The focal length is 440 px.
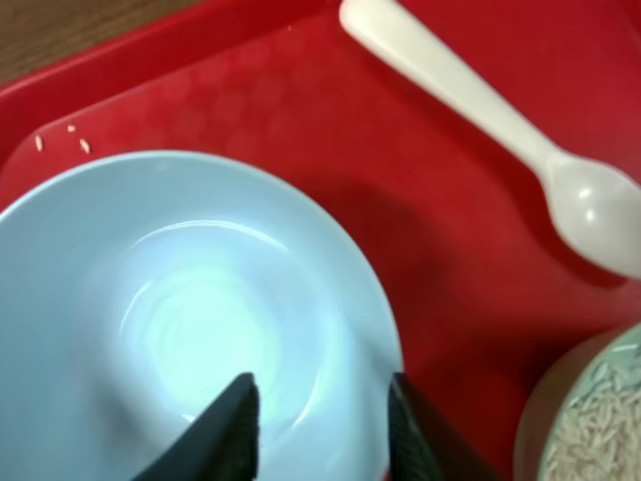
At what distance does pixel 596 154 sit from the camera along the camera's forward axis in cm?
16.4

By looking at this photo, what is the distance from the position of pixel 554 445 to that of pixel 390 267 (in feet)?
0.258

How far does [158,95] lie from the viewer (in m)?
0.181

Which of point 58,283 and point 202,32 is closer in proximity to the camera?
point 58,283

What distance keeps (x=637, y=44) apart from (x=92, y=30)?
227 mm

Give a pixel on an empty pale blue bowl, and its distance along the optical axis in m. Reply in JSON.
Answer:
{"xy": [154, 321], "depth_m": 0.146}

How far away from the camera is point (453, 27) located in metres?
0.176

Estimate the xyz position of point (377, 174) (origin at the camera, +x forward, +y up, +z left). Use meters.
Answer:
(0.169, 0.026, -0.022)

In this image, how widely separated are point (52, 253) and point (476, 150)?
14.8 cm

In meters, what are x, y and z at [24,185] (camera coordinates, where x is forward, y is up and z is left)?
(0.178, 0.023, 0.121)

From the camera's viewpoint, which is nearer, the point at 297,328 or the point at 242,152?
the point at 297,328

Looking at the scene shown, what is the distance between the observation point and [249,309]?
0.145 m

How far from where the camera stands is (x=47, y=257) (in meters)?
0.120

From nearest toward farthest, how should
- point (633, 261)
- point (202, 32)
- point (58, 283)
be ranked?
point (58, 283) → point (633, 261) → point (202, 32)

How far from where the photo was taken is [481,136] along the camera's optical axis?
168mm

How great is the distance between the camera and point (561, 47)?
0.563ft

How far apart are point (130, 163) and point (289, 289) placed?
0.192 ft

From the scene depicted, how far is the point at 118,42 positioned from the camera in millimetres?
172
